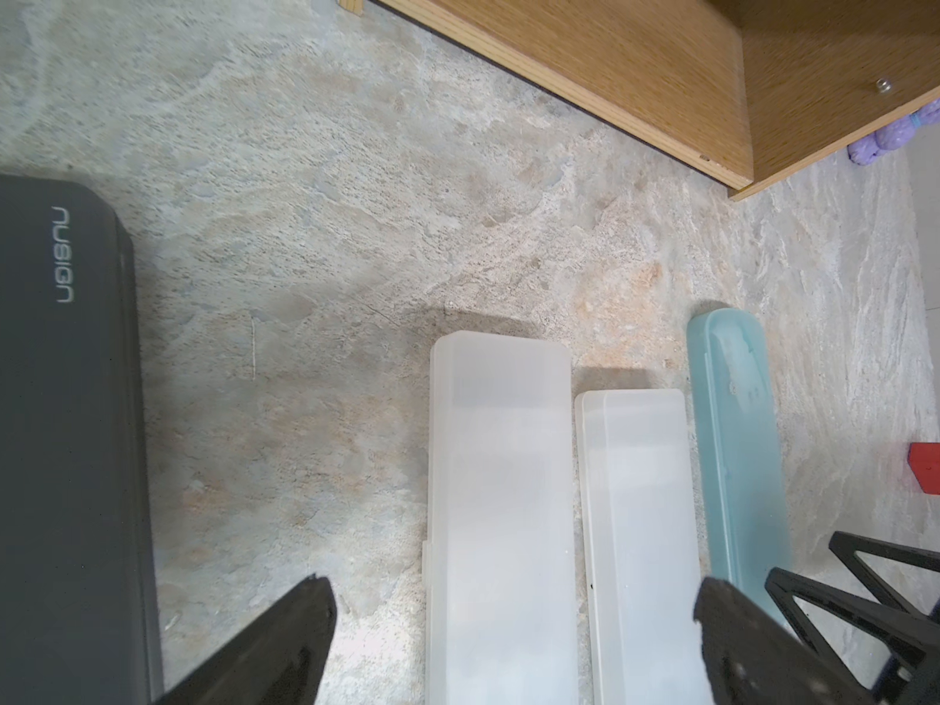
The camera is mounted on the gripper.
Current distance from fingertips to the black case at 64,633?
Roughly 12.6 cm.
